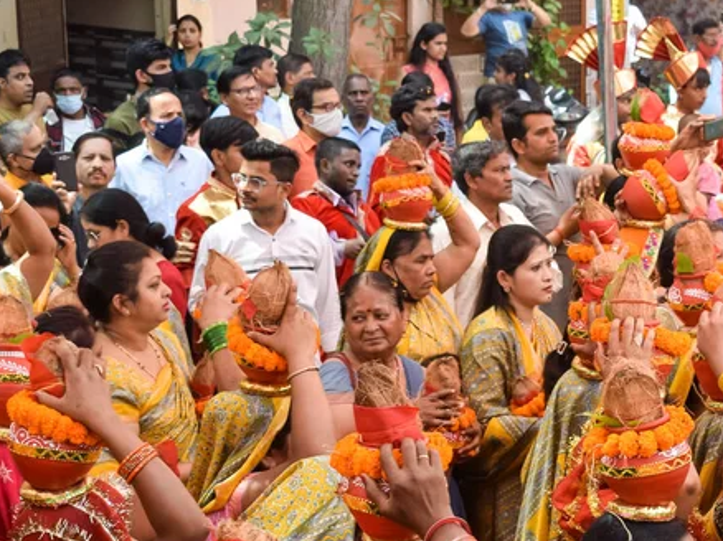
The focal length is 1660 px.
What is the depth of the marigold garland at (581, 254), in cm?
630.9
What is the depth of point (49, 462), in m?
3.668
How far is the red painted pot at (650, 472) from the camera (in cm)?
372.9
